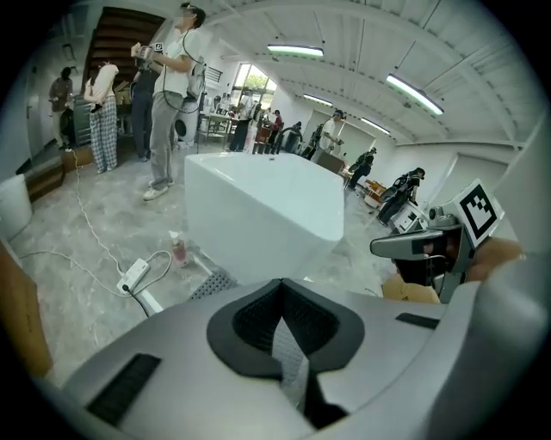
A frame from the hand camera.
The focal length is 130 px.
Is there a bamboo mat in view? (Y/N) N
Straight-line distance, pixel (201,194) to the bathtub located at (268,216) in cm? 35 centimetres
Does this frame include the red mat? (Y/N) N
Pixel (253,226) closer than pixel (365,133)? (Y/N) Y
